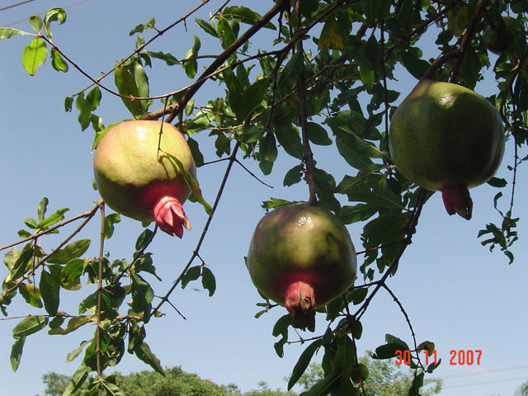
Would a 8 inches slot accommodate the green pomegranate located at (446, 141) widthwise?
yes
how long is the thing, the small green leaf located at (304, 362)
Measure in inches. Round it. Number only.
2
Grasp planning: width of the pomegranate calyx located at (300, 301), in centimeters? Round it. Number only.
2
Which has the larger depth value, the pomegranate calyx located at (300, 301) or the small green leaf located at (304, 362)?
small green leaf
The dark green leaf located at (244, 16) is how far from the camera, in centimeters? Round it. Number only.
64
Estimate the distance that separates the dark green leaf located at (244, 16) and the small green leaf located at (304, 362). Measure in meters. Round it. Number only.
0.29
